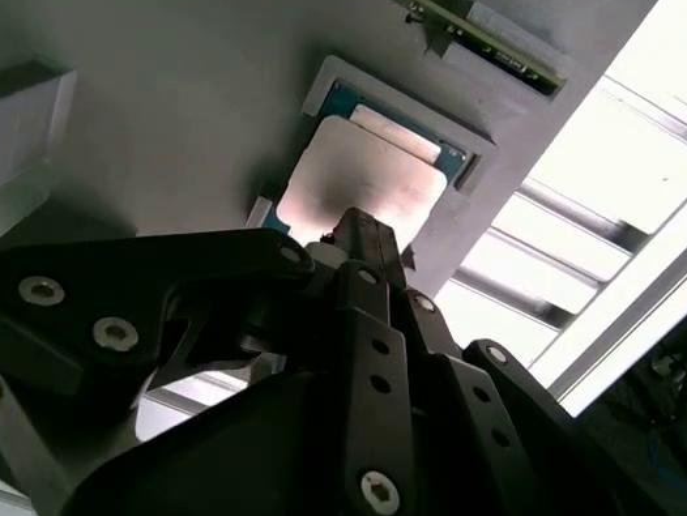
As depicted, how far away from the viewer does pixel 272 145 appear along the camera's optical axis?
0.553 ft

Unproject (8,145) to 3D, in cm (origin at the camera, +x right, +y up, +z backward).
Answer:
(-9.4, 3.1, -14.0)

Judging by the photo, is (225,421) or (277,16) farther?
(277,16)

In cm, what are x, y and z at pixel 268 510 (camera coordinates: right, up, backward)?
(-0.9, -3.2, -6.3)

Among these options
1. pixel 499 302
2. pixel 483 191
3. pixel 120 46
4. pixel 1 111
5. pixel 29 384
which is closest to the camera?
pixel 29 384

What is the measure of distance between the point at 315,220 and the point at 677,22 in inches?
4.72

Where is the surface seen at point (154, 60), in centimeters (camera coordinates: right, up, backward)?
(-5.7, 6.0, -15.6)

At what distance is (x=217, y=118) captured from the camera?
0.164 m

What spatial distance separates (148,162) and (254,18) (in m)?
0.058

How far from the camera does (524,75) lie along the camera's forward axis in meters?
0.136

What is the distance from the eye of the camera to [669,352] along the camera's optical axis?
46.94 inches

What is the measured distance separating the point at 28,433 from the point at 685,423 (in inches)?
44.63

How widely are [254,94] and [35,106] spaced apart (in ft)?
0.208

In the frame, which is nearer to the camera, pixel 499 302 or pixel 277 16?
pixel 277 16

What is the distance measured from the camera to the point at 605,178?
0.179m

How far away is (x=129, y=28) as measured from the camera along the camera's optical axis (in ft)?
0.498

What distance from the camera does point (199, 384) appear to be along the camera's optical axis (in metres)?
0.231

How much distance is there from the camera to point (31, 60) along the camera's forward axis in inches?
6.13

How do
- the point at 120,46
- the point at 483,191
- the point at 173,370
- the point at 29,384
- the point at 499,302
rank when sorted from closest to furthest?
the point at 29,384 < the point at 173,370 < the point at 120,46 < the point at 483,191 < the point at 499,302

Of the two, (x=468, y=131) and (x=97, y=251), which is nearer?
(x=97, y=251)

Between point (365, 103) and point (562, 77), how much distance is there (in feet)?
0.169

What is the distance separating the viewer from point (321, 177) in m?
0.157

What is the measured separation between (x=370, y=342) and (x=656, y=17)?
13.4 cm
